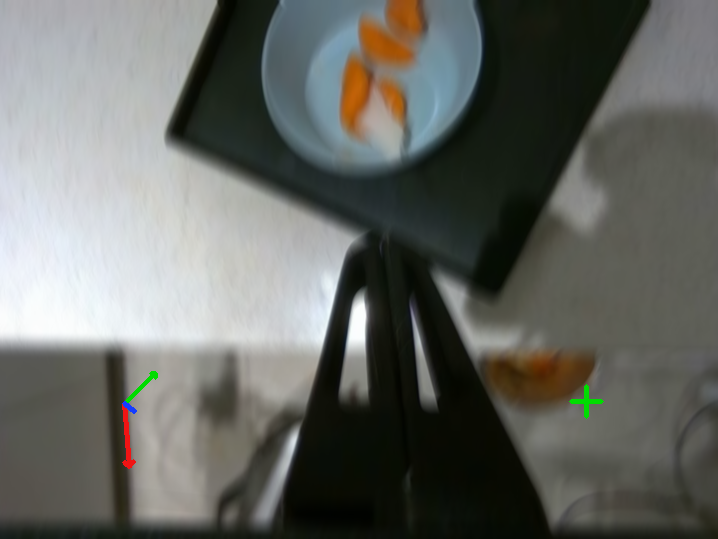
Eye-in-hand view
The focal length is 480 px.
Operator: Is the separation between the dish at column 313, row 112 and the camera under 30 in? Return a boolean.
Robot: true
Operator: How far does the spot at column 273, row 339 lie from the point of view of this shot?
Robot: approx. 13.0 in
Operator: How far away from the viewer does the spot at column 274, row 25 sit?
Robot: approx. 10.6 in
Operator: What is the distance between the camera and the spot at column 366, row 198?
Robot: approx. 12.4 in
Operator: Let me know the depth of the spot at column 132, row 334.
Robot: approx. 13.9 in
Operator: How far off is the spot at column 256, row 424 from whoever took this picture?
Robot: approx. 49.1 in
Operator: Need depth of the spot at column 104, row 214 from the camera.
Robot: approx. 14.0 in
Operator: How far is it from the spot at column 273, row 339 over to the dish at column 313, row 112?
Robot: approx. 6.0 in
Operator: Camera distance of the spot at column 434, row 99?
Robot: approx. 11.5 in
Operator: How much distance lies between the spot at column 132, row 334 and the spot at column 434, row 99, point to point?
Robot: approx. 10.6 in
